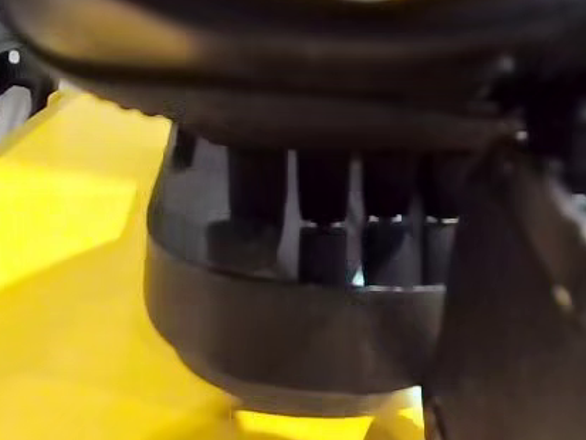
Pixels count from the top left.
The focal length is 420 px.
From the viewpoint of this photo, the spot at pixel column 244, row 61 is 4.7 cm away.
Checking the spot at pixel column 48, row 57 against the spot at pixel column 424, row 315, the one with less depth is the spot at pixel column 48, row 57.
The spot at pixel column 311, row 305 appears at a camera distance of 8.3 cm.
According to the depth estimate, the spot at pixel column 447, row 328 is 6.6 cm from the camera.
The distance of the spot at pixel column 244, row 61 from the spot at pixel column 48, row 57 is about 2.6 cm.
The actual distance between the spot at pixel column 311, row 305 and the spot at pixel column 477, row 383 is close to 3.4 cm.
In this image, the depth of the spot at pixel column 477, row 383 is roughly 5.9 cm.
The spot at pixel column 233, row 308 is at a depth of 8.8 cm.
